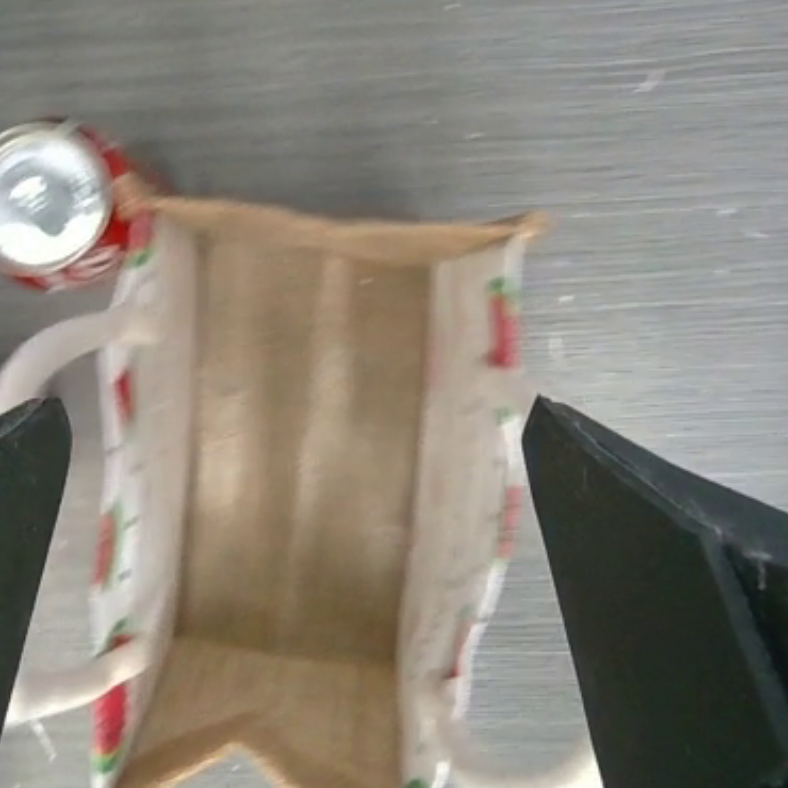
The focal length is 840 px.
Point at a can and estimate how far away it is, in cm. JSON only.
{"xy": [41, 216], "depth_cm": 30.4}
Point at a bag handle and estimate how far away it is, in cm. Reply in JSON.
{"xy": [58, 343], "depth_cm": 21.3}
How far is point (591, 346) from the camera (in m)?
0.406
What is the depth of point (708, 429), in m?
0.404
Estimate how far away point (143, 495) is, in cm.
30.6
